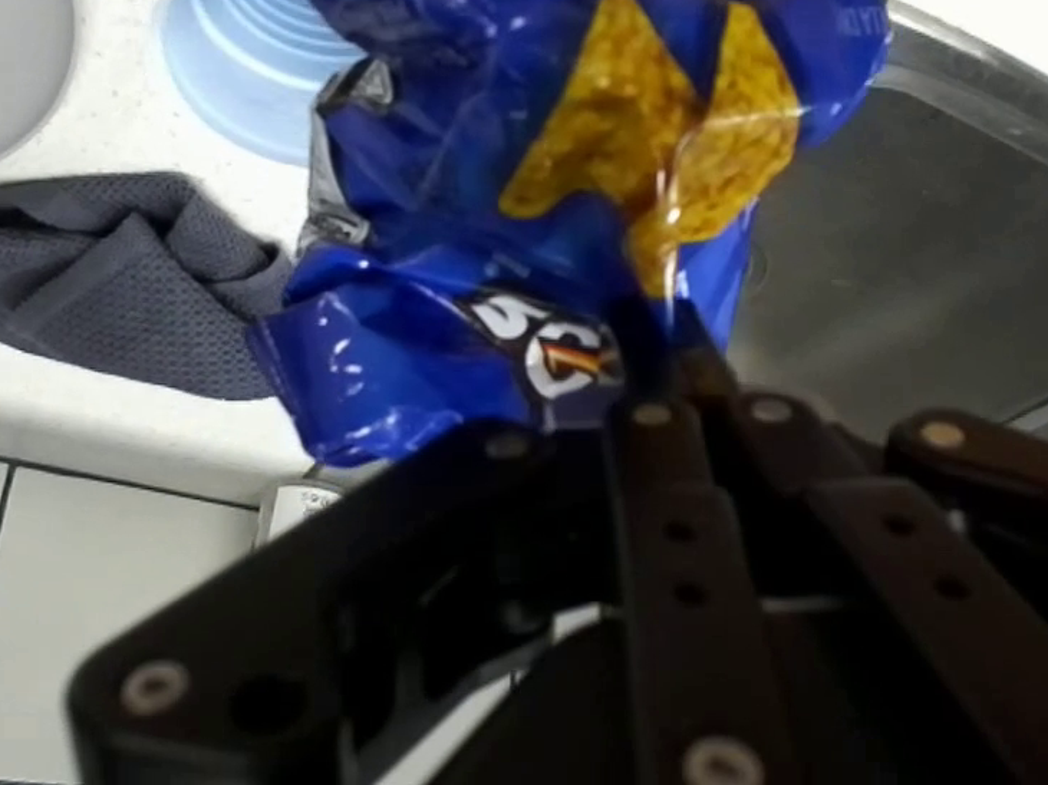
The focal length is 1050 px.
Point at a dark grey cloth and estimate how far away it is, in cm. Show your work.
Location: (91, 266)
Edge pixels: (57, 359), (100, 176)
Size in the image = √((100 − 57)² + (359 − 176)²) = 188 px
Real size ≈ 9.7 cm
Depth = focal length × real size / size in the image = 1050 × 9.7 / 188 = 54.2 cm
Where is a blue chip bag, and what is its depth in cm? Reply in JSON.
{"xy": [557, 134], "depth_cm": 14.6}
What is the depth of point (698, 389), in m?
0.138
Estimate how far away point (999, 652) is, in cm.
8.1
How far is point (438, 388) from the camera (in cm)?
15.5
